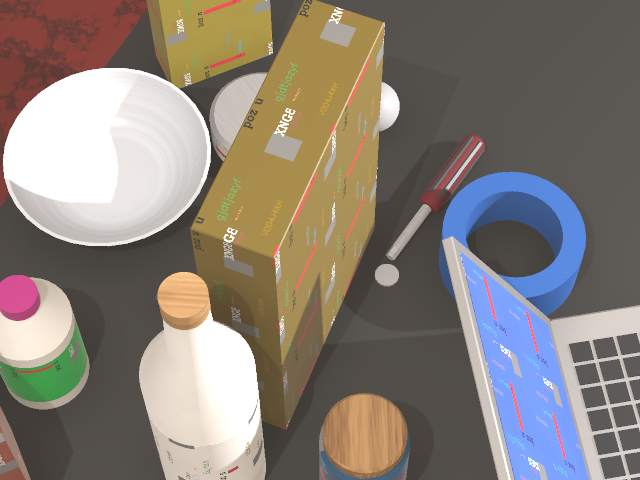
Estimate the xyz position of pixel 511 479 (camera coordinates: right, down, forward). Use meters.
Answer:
(0.121, 0.152, 1.005)

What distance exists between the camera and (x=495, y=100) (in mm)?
1347

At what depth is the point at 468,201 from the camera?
1247mm

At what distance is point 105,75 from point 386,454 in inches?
16.83

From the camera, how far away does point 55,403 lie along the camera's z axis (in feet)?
3.979

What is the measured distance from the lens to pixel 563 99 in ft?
4.421

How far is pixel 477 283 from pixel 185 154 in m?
0.320

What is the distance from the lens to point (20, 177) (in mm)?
1283

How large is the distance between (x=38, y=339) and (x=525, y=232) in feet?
1.336

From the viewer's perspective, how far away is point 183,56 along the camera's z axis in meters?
1.316

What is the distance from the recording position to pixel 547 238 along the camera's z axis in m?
1.282

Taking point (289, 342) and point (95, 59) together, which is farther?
point (95, 59)

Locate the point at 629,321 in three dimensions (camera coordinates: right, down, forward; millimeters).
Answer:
(242, 64, 1237)

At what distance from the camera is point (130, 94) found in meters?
1.324

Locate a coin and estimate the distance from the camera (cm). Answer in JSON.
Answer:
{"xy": [386, 275], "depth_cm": 126.8}

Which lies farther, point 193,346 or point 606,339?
point 606,339

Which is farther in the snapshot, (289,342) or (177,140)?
(177,140)

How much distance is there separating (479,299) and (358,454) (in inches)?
5.32
